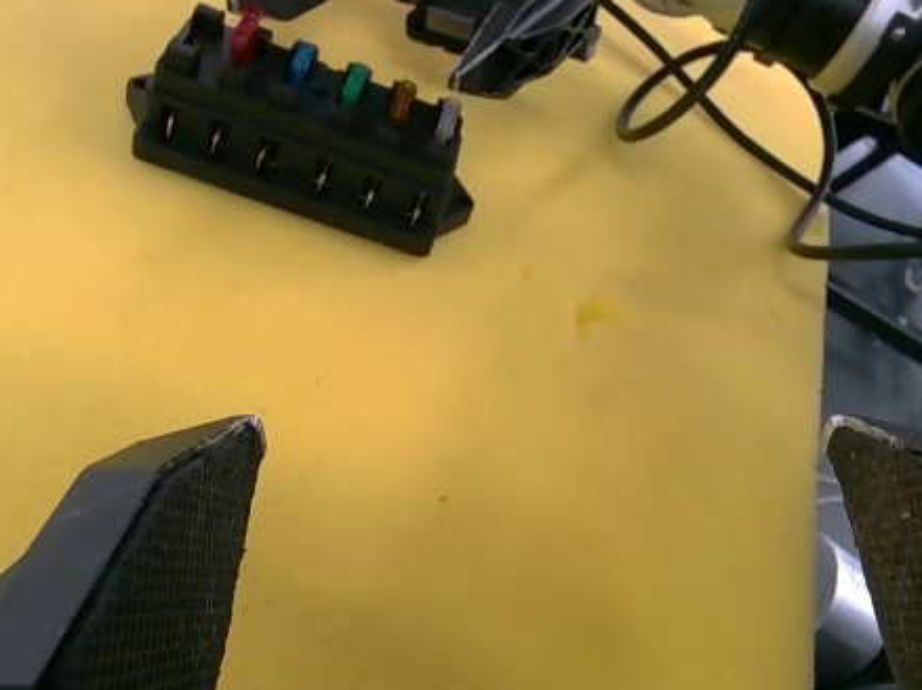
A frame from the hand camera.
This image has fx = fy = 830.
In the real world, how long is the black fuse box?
94 mm

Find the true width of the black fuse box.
46 mm

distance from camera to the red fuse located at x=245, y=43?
241 mm

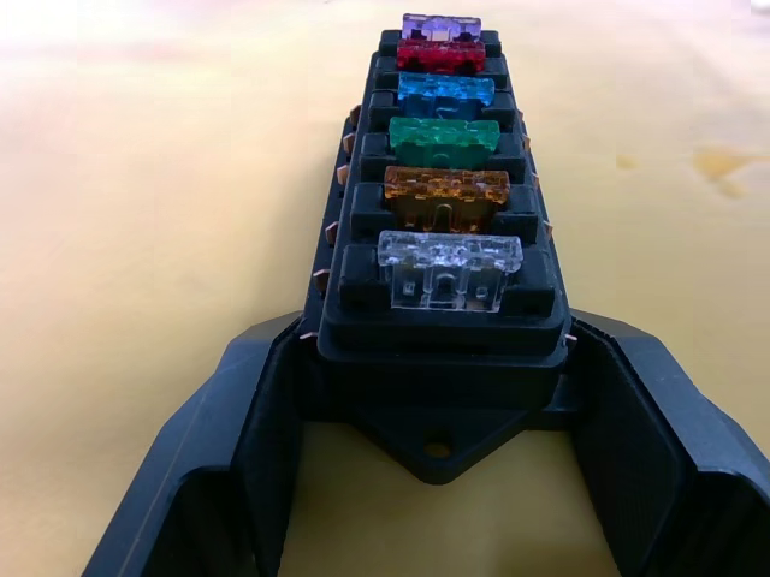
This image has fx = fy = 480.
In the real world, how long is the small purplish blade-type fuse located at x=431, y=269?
21 mm

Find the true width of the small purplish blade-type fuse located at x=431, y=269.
12 mm

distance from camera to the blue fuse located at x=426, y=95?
115 mm

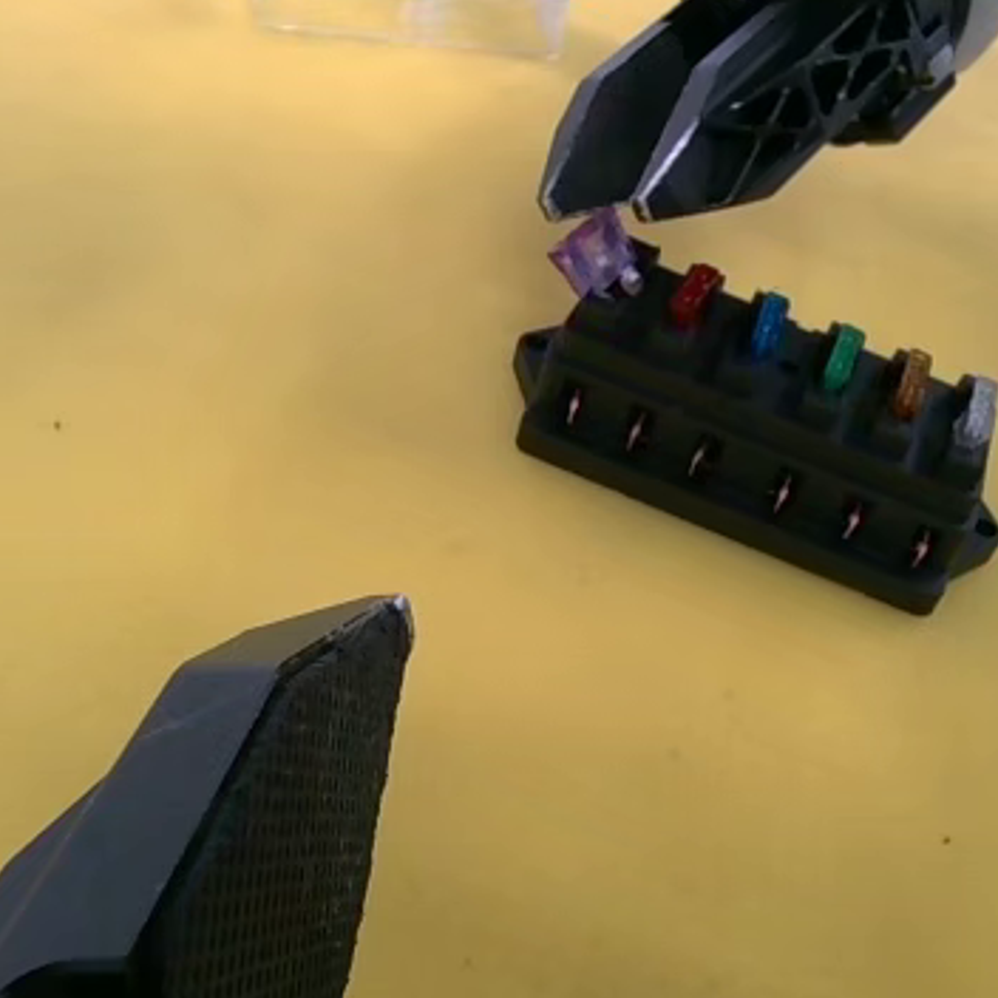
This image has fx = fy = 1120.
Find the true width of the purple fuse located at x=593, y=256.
15 mm

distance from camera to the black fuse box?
228 mm

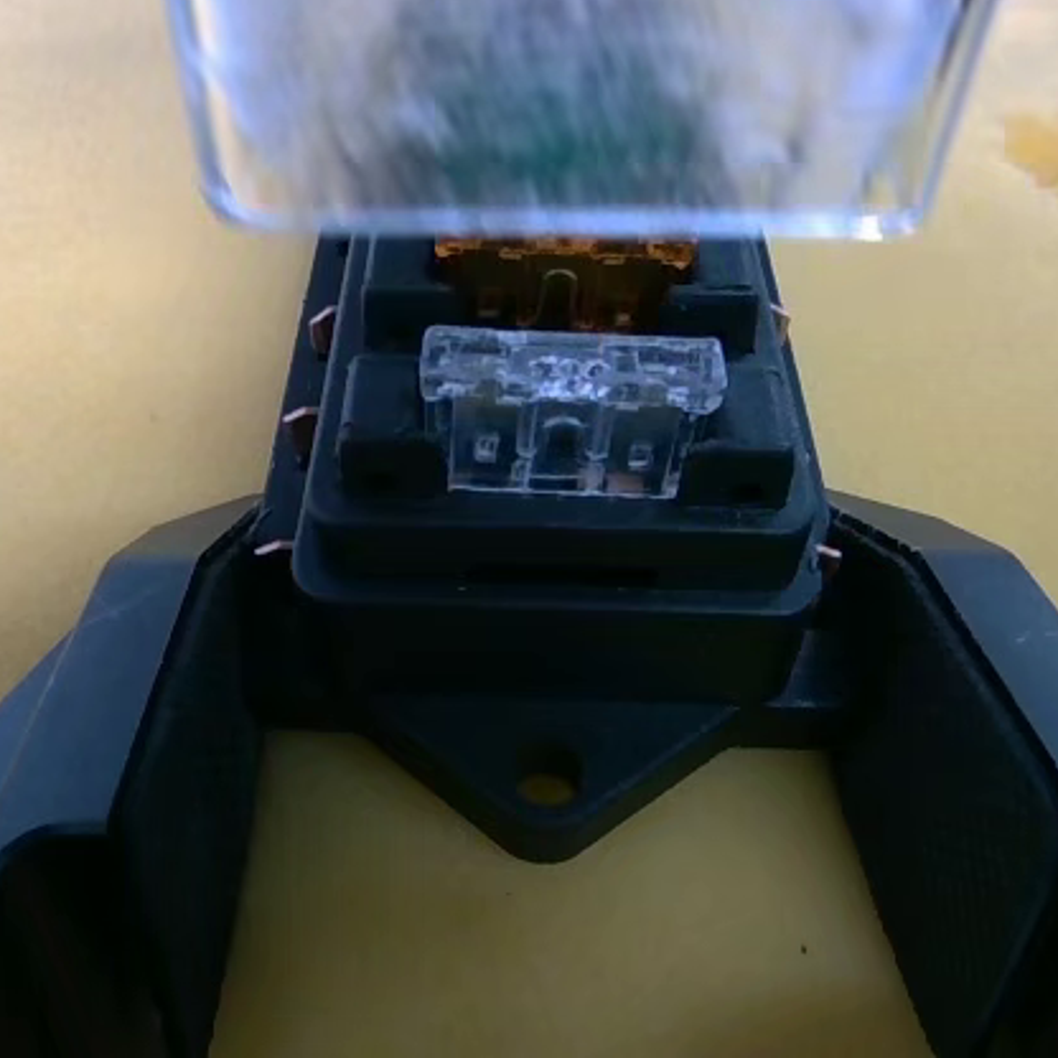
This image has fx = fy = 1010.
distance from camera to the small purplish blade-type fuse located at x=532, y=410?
73 mm

